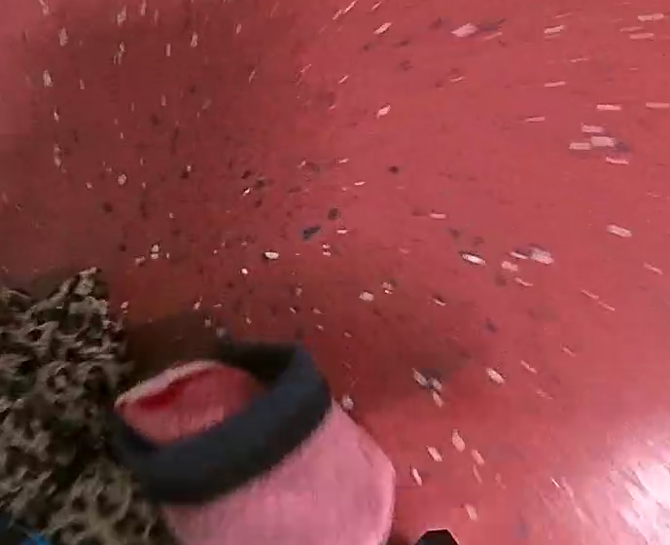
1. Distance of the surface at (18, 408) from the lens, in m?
~0.159 meters.
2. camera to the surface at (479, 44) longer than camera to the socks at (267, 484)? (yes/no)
Yes.
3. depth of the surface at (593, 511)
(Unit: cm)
~14.8 centimeters.
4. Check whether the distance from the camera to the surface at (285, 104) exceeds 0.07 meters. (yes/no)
Yes.
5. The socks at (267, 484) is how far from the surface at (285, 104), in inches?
~4.3 inches.
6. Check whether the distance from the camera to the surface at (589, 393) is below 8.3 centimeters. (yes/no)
No.
